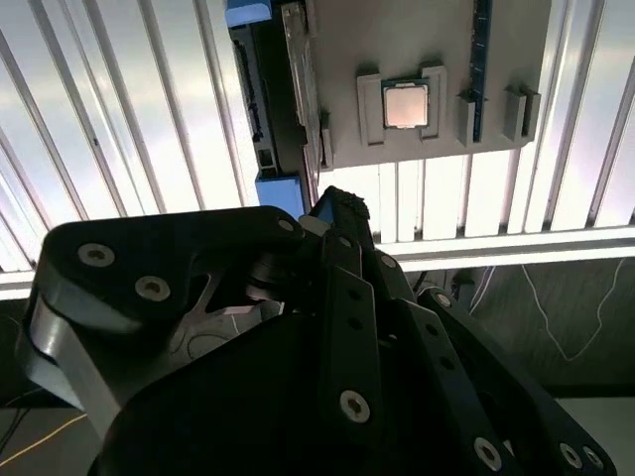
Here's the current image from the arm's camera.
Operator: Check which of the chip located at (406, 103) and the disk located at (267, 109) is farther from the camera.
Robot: chip
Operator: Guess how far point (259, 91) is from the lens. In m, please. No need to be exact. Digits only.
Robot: 0.16
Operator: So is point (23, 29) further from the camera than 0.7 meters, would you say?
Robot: No.
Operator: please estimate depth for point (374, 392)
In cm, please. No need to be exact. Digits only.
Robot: 7
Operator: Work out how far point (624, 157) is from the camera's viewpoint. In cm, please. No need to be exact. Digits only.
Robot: 33
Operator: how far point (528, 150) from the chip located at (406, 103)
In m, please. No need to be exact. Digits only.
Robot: 0.12
